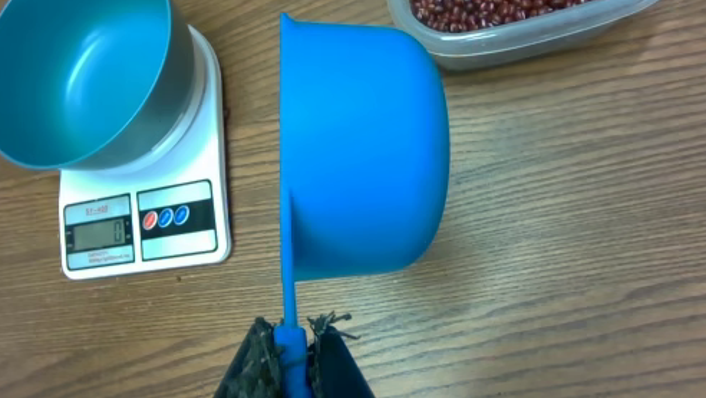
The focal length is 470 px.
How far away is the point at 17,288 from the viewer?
39.1 centimetres

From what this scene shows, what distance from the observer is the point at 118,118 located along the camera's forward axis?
35.8 centimetres

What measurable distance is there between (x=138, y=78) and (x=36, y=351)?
24.7 centimetres

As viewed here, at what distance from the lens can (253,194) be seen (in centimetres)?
36.0

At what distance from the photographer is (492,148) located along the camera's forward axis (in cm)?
32.9

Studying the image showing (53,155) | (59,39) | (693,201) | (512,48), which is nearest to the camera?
(512,48)

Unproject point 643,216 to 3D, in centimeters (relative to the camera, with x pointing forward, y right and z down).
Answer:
(30.3, 17.7, 1.0)

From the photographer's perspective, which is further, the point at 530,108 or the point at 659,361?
the point at 530,108

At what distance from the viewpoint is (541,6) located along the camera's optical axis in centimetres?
28.6

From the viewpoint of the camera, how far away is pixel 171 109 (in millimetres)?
310

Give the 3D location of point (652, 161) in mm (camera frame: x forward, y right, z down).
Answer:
(308, 186, -24)

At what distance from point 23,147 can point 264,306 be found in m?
0.21

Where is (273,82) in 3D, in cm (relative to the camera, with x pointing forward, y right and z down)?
(37.5, -6.6, -9.6)

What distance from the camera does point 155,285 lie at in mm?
363

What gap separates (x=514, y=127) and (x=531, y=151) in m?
0.02

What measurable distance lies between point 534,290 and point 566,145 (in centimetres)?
9.7

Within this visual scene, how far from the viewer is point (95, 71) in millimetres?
369

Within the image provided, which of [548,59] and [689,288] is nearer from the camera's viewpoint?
[689,288]

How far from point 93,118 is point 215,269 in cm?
16.2

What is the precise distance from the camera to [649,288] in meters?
0.29

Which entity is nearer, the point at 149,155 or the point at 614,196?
the point at 614,196

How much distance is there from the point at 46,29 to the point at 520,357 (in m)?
0.42

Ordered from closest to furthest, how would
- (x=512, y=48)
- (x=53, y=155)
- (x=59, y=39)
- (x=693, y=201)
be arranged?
(x=512, y=48), (x=693, y=201), (x=53, y=155), (x=59, y=39)
